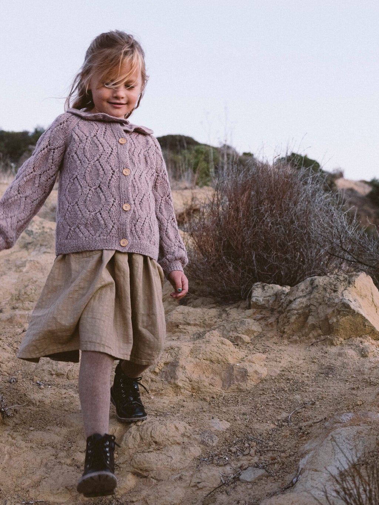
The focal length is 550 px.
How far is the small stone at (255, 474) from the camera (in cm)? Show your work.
Endpoints: (241, 473), (268, 475)
Actual size ≈ 10.3 cm
Size in pixels = √((268 − 241)² + (475 − 473)²) = 27 px
Distance = focal length × actual size / size in pixels = 550 × 10.3 / 27 = 209.8 cm
